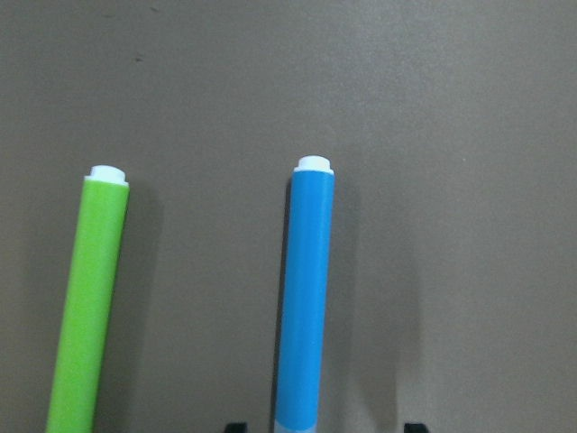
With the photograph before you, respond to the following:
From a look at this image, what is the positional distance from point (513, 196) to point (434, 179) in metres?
0.033

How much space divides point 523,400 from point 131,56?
0.206 m

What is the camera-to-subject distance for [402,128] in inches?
6.57

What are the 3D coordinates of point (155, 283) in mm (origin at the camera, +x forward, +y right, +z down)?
(160, -51, 26)

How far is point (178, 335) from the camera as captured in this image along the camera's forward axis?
15.9cm

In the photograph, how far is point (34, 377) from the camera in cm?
15.6

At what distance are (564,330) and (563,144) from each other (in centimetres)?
7.5

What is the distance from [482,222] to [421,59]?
70 millimetres

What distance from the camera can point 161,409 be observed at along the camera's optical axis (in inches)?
6.21

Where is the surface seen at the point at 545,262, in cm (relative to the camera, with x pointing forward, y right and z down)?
(16.7, 10.4, 1.9)

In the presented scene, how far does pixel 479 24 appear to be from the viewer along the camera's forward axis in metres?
0.170

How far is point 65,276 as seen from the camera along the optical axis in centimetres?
15.8

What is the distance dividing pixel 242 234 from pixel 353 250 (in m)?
0.044

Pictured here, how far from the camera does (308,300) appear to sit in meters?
0.150

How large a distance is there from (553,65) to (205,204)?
0.153 m

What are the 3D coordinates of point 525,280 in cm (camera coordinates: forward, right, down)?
(16.6, 9.5, 2.6)

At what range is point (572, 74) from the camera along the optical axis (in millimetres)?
171

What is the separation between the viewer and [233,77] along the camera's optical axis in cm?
16.5
